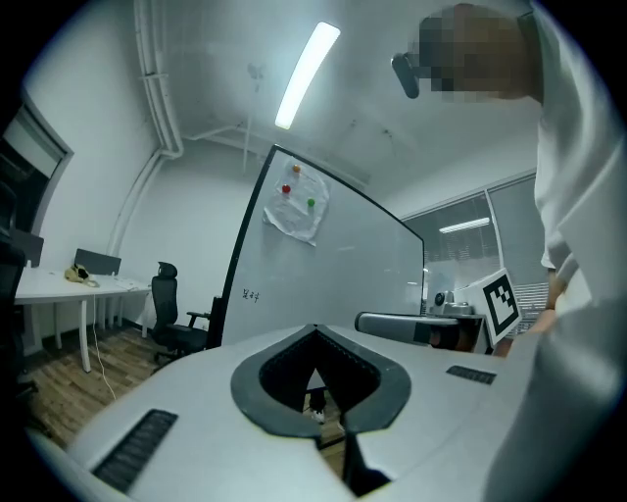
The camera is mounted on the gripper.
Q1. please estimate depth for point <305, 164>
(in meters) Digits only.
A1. 0.55

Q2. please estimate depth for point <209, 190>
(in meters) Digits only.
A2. 1.94

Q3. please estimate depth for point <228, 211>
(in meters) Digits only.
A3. 2.06

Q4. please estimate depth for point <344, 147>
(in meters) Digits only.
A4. 2.23

